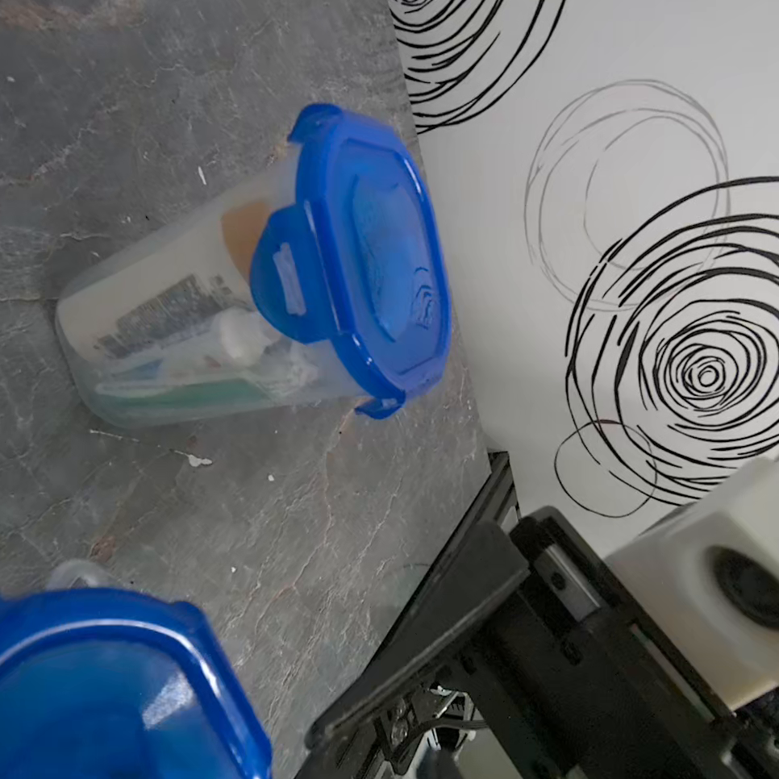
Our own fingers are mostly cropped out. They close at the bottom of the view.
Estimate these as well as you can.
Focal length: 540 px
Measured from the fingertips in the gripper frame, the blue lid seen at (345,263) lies 0.8 cm to the left, 6.6 cm up and 9.4 cm forward.
